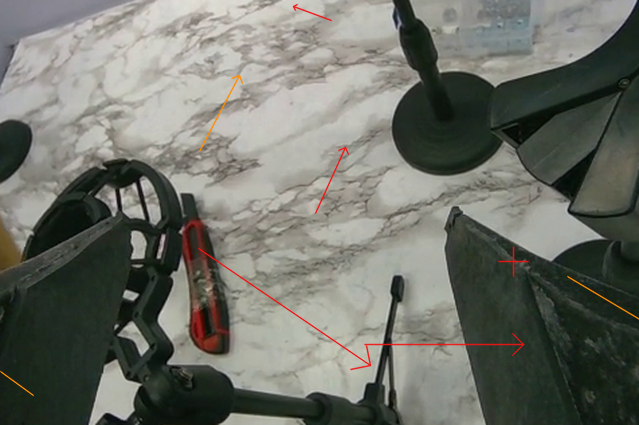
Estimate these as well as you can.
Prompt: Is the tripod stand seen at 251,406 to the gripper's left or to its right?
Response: left

